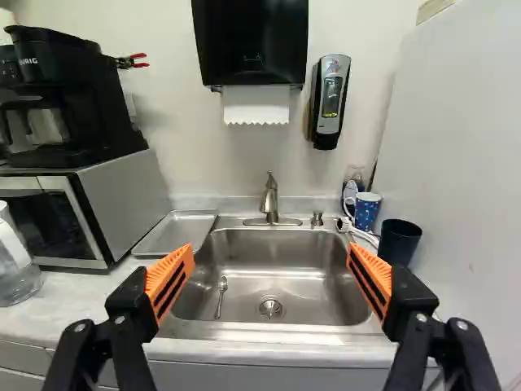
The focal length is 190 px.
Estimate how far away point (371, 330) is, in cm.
43.1
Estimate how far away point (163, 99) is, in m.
0.761
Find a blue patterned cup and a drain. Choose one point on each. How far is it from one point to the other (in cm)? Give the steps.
Blue patterned cup: pixel (368, 211), depth ~ 73.3 cm
Drain: pixel (272, 307), depth ~ 73.6 cm
Offset across the image ~ 51.6 cm
Depth offset = 73.6 - 73.3 = 0.3 cm
Distance = sqrt(offset across the image**2 + depth offset**2) = sqrt(51.6**2 + 0.3**2) = 51.6 cm
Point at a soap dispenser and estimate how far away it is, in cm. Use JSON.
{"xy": [330, 102], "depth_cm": 66.4}
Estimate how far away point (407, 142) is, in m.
0.589
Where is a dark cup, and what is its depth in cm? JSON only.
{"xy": [399, 242], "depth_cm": 48.2}
